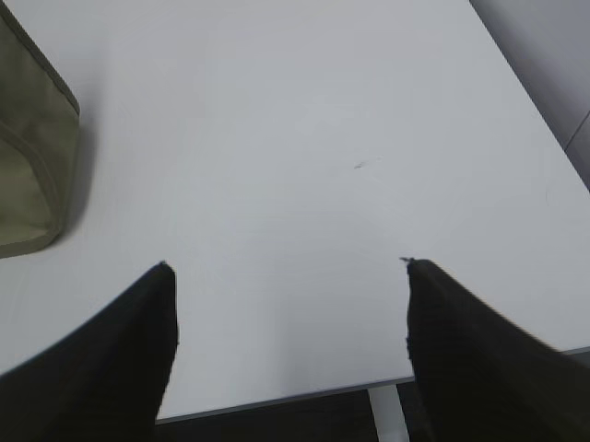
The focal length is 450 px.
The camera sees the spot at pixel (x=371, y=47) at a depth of 19.3 in.
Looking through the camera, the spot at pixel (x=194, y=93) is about 18.6 in away.
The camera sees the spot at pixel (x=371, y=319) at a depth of 13.1 in.
